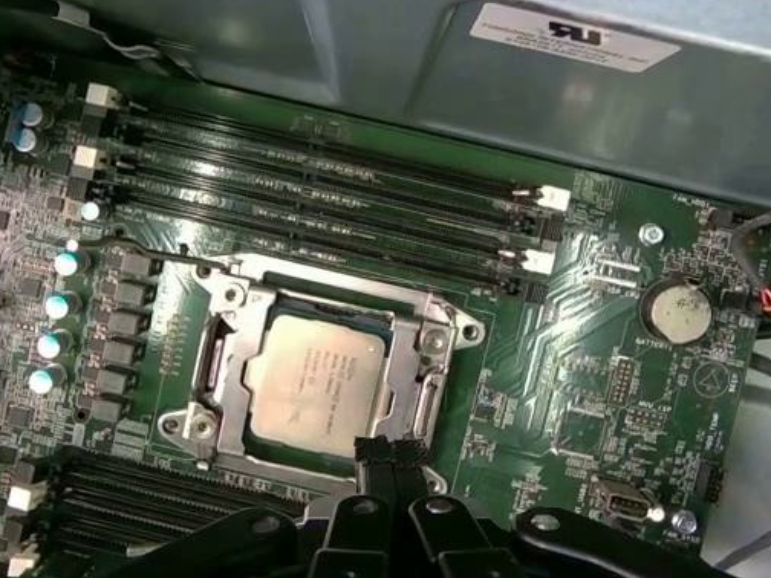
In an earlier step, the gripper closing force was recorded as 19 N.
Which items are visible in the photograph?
Circuit board, processor, memory slots, coin cell, capacitors, screws, wires, metal case, black gripper

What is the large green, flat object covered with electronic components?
It is a computer motherboard.

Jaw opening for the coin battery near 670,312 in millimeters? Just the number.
23

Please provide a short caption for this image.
Robot gripper above a computer's internal hardware

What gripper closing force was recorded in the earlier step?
The recorded gripper closing force was 19 N.

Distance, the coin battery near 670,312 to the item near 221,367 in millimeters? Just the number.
151

